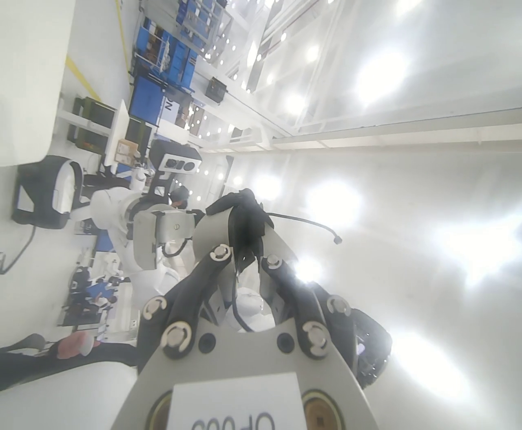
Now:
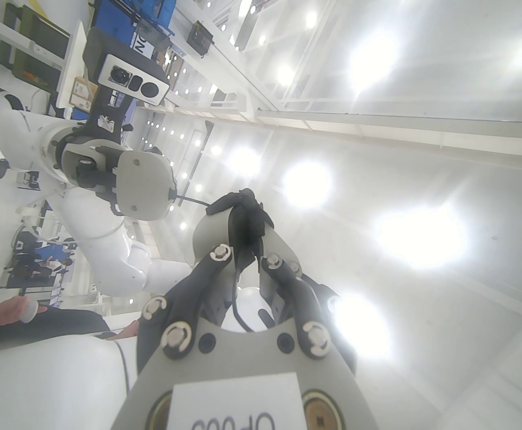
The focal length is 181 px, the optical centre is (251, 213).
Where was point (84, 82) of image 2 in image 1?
[125, 142]
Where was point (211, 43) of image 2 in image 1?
[225, 91]
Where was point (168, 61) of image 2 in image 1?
[191, 112]
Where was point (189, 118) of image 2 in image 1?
[212, 156]
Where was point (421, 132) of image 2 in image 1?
[451, 131]
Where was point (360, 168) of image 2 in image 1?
[388, 178]
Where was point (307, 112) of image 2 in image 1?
[321, 133]
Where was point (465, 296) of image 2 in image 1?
out of view
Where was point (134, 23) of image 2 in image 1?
[163, 90]
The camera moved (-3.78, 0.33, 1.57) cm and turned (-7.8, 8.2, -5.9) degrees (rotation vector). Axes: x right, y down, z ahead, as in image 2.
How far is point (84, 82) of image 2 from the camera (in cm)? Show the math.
Match in image 1: (125, 142)
Lens distortion: small
With the camera's turn undone = (125, 142) rotated by (7.8, -8.2, 5.9) degrees = (81, 83)
Parallax in x = 81 − 84 = -3 px, too small to triangulate
Depth ≈ 150.3 cm
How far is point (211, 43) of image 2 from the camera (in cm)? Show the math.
Match in image 1: (225, 91)
Lens distortion: small
With the camera's turn undone = (225, 91) rotated by (7.8, -8.2, 5.9) degrees = (209, 43)
Parallax in x = 209 − 211 = -2 px, too small to triangulate
Depth ≈ 462.5 cm
